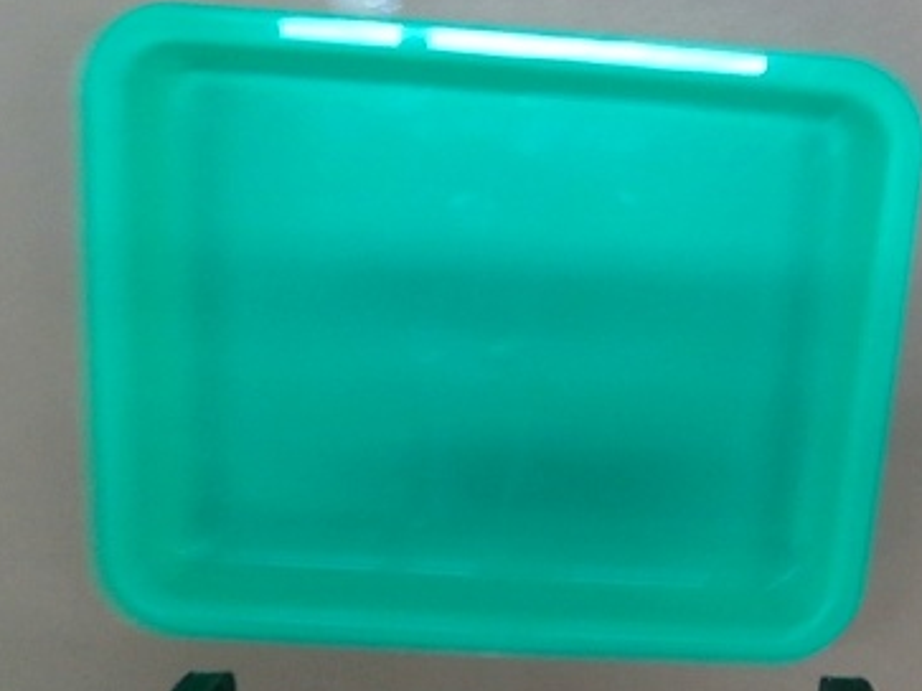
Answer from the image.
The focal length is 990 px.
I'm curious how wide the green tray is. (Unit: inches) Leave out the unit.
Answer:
12.8
